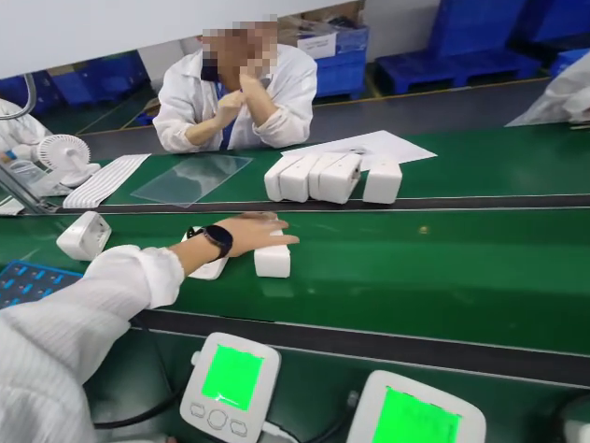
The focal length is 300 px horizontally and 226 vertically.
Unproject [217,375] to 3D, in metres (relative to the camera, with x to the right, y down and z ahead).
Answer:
(-0.090, 0.245, 0.353)

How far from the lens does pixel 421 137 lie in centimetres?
101.1

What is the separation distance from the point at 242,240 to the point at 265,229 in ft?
0.143

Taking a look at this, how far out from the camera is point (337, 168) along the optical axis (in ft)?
2.071

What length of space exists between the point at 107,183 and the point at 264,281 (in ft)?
2.042

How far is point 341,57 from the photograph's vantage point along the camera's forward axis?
2818 mm

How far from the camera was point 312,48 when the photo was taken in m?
2.725

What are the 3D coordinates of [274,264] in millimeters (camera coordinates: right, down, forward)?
(-32, 89, 479)

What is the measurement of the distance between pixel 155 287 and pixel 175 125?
795mm

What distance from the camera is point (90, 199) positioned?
717 mm

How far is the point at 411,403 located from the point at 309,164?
19.97 inches

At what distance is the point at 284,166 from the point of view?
25.55 inches

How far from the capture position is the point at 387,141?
2.906 feet

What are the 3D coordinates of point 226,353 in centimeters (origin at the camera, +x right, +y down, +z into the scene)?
(-8.3, 21.8, 36.7)

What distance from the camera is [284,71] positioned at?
0.847 metres

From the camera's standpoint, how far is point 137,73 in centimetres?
520.1
